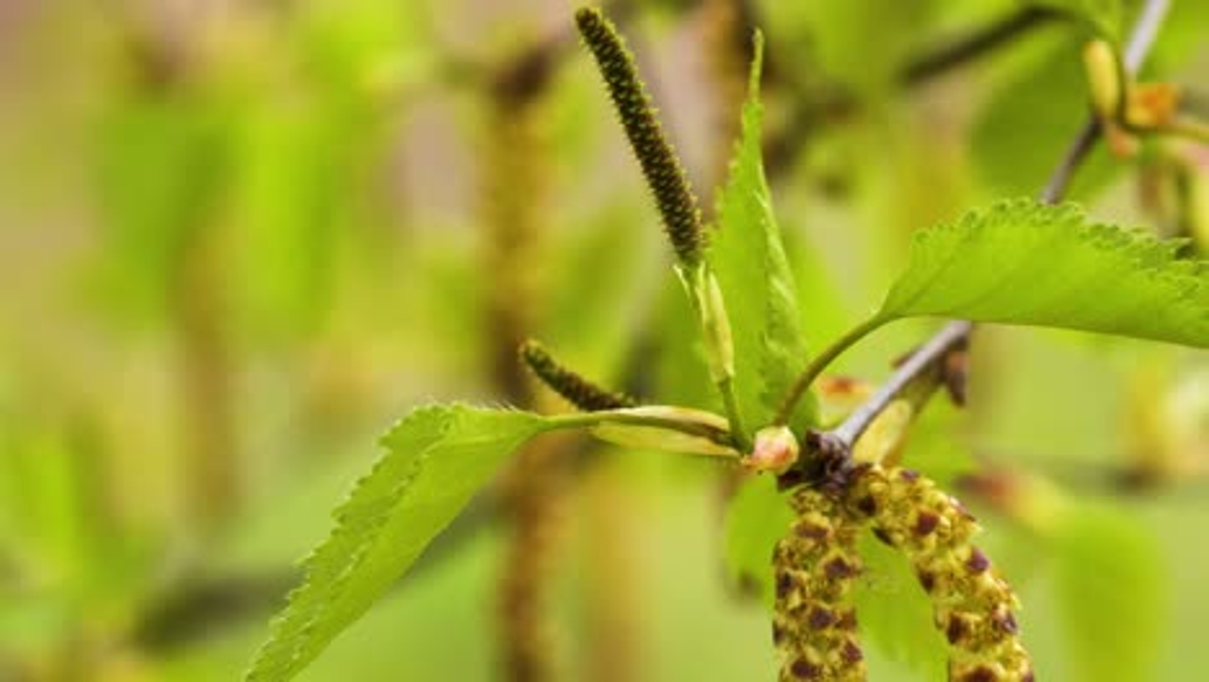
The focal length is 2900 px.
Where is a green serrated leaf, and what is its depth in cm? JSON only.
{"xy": [755, 277], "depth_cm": 32.2}
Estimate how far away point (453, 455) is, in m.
0.303
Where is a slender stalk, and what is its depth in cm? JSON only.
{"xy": [641, 422], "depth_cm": 31.5}
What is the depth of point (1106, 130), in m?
0.396
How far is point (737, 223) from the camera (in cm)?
32.1
